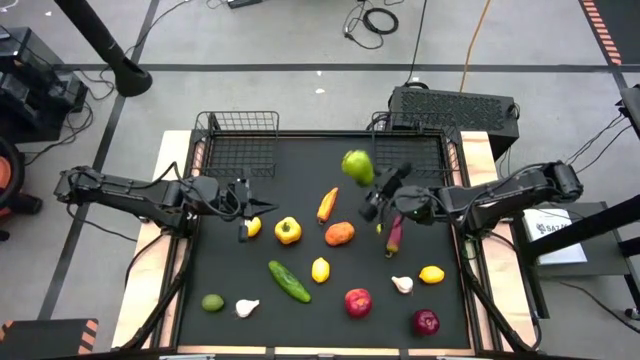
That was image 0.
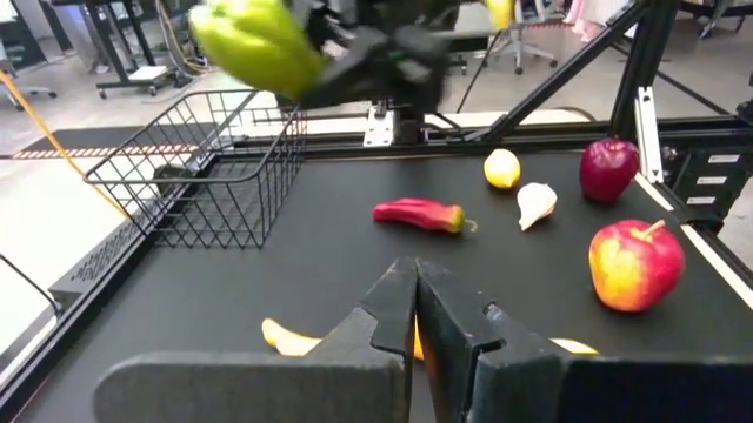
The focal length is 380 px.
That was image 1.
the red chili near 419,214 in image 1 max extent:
12.4 cm
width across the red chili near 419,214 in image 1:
3.9 cm
